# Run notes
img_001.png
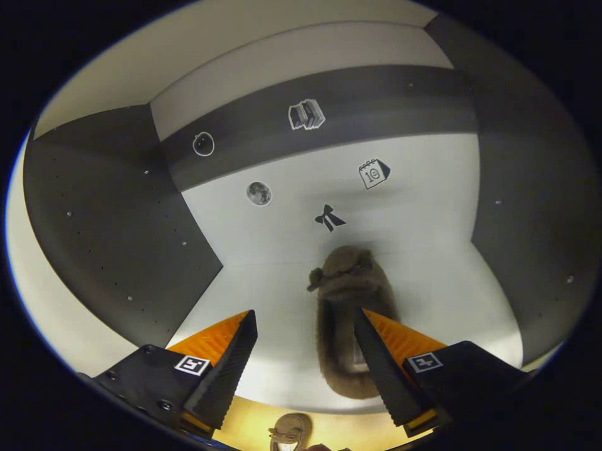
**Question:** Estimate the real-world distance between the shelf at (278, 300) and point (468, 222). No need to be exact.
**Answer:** 335 millimetres

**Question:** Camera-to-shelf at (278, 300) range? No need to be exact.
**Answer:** 280 millimetres

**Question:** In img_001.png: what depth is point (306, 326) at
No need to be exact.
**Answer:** 222 millimetres

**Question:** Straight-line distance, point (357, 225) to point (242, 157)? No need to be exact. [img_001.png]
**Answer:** 203 millimetres

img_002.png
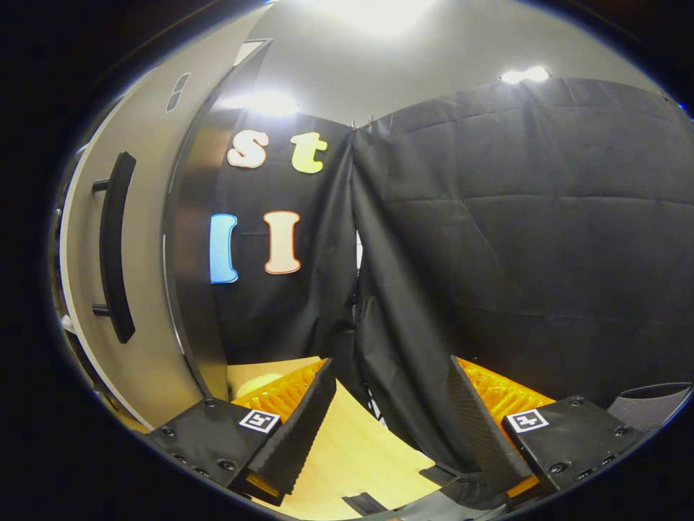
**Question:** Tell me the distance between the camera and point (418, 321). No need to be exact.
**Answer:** 750 millimetres

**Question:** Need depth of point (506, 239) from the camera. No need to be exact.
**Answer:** 515 millimetres

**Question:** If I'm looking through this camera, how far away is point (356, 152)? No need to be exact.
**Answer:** 1081 millimetres

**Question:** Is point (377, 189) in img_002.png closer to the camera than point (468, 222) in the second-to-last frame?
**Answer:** Nope

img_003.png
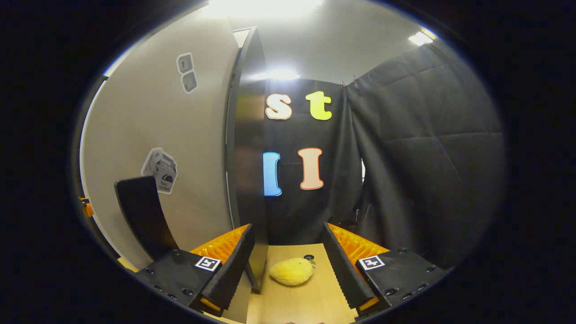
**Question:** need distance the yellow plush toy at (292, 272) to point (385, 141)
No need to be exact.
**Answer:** 826 millimetres

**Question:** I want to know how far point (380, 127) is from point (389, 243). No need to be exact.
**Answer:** 733 millimetres

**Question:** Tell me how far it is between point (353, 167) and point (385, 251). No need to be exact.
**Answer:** 900 millimetres

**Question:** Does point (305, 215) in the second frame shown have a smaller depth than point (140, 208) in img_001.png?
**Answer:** Nope

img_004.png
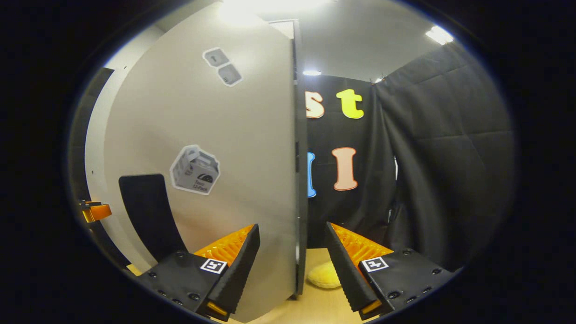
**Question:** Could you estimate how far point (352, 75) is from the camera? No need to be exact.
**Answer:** 958 millimetres

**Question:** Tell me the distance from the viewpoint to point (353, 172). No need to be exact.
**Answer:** 861 millimetres

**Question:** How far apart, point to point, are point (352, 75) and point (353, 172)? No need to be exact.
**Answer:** 911 millimetres

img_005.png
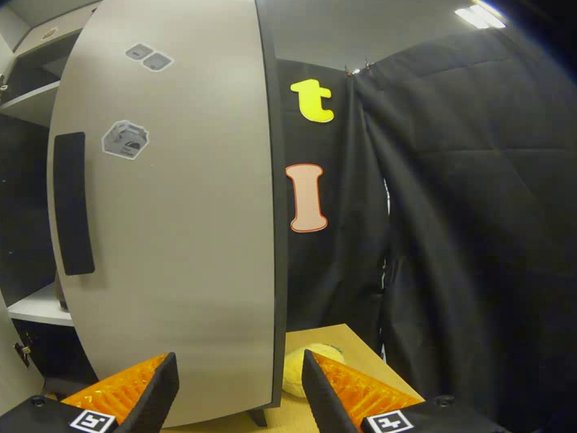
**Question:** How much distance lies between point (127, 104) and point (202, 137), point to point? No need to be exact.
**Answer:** 84 millimetres

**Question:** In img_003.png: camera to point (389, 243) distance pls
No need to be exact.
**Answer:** 498 millimetres

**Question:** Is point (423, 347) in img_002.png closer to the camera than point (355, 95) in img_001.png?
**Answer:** Nope

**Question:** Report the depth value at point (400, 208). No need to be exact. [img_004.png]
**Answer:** 688 millimetres

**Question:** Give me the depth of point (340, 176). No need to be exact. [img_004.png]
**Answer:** 840 millimetres

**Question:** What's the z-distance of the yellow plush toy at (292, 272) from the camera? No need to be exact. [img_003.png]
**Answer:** 395 millimetres

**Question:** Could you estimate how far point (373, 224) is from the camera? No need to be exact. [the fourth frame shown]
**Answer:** 797 millimetres

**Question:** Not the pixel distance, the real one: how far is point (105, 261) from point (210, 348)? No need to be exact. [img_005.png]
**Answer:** 158 millimetres

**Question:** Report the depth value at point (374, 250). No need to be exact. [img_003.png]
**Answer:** 72 millimetres

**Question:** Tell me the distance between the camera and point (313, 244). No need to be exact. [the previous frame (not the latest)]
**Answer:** 787 millimetres

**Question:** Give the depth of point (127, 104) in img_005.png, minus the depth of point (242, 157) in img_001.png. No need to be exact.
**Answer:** -83 millimetres

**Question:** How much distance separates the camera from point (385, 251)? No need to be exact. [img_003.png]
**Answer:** 65 millimetres

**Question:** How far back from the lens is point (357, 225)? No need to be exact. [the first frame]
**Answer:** 287 millimetres

